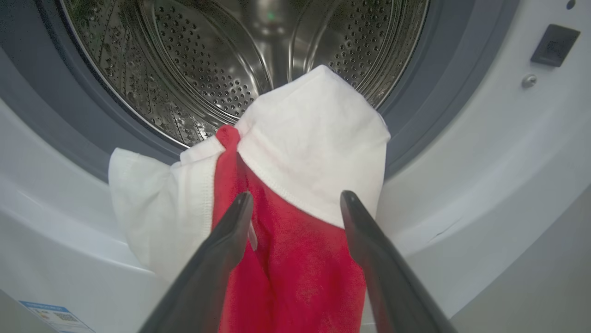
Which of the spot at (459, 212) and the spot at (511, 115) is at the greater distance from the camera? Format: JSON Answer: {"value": "spot at (459, 212)"}
